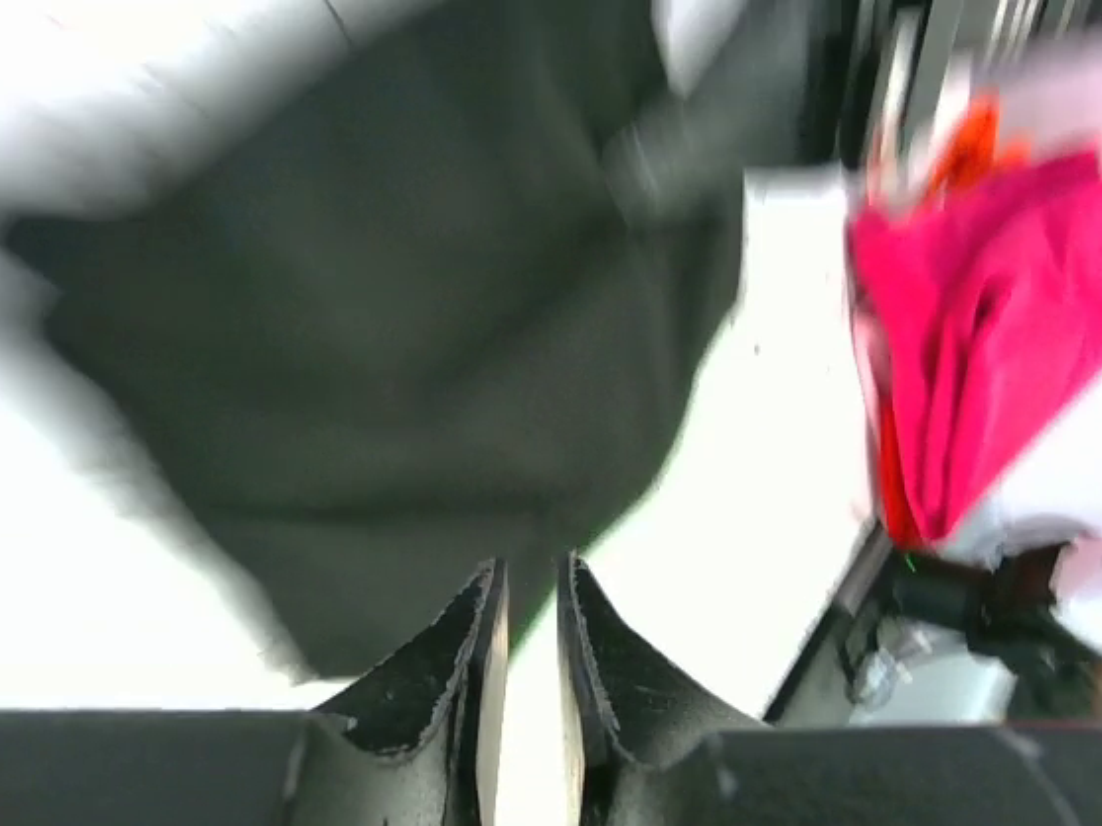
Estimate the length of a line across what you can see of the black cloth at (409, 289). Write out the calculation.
Physical span: about 19.1 cm
Endpoints: (307, 90), (550, 563)
Apparent span = sqrt((550 - 307)^2 + (563 - 90)^2) = 532 px
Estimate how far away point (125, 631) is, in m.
0.204
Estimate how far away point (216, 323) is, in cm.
19.9
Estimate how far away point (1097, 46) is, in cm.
25.5
